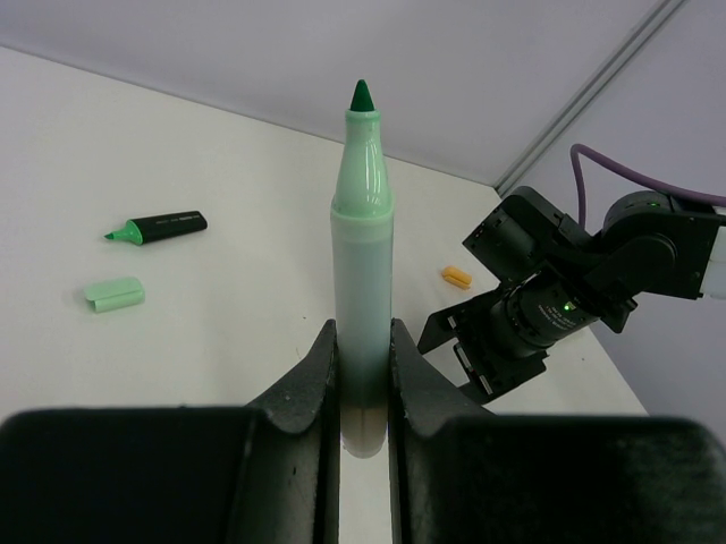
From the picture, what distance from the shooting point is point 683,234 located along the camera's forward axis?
28.0 cm

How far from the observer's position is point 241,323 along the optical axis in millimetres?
415

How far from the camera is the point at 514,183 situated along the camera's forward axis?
3.329 feet

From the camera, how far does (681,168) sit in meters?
0.743

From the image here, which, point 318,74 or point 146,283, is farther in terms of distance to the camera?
point 318,74

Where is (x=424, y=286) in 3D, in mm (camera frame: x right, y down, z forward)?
(75, 16, 606)

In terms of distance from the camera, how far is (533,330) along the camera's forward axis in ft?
1.207

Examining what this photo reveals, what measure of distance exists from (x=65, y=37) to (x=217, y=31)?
0.177 meters

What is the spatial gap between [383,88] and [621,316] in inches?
21.62

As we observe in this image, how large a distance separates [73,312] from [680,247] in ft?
1.435

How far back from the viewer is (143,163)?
1.595 feet

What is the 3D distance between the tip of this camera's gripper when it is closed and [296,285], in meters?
0.344

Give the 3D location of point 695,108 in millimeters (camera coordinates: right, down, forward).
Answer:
(542, -276, 729)

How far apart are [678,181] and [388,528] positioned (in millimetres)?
734

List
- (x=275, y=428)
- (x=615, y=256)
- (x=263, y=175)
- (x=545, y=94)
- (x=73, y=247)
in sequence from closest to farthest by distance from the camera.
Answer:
1. (x=275, y=428)
2. (x=615, y=256)
3. (x=73, y=247)
4. (x=263, y=175)
5. (x=545, y=94)

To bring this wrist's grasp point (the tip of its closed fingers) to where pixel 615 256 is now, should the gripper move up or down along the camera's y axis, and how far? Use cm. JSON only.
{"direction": "up", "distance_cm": 3.0}

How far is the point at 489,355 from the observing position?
0.404 m

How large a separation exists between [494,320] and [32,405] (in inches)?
14.04

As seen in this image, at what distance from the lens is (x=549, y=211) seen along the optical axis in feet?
1.128

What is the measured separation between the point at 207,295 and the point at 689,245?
0.384 metres

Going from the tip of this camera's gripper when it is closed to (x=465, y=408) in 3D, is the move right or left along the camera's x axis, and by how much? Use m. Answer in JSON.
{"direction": "right", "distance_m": 0.019}

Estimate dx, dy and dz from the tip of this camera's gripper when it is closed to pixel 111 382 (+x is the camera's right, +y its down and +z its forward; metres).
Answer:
(-0.188, 0.061, 0.174)

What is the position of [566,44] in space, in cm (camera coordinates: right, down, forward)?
(34.8, -40.5, 77.6)

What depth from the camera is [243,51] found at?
610 mm

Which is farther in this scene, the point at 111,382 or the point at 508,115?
the point at 508,115

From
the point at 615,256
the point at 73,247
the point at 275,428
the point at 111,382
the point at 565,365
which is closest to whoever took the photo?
the point at 275,428
